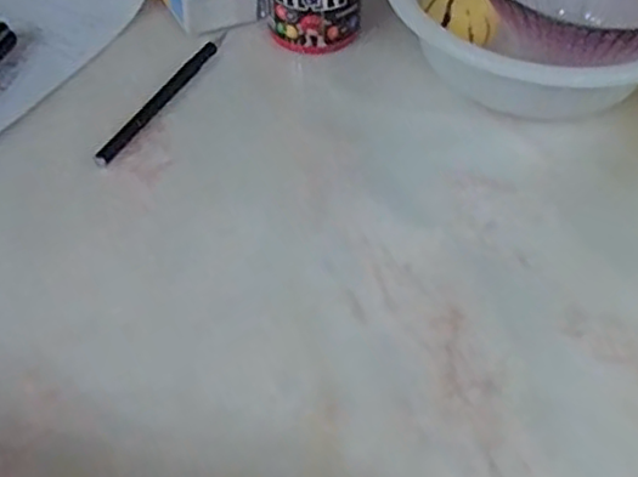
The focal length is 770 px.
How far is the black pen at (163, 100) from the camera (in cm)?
48.1
